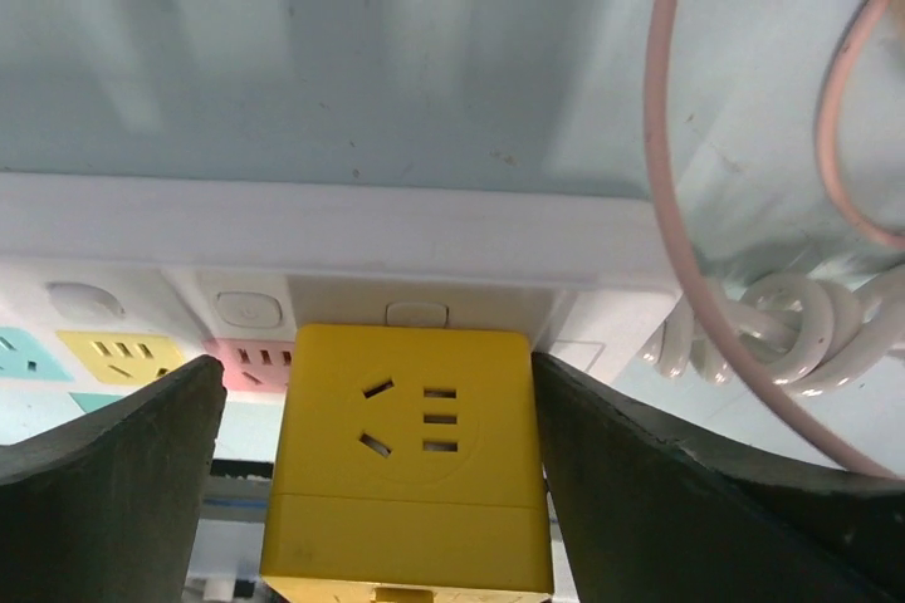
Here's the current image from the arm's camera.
In standard pixel coordinates, does the yellow cube located at <406, 503> have a larger x-coordinate than the white power strip? yes
To get the white power strip centred in the shot as soon as possible, should the camera turn right or left? left
Cropping slivers off the image's lower edge, which object is lost sooner, the yellow cube located at <406, 503> or the white power strip? the yellow cube
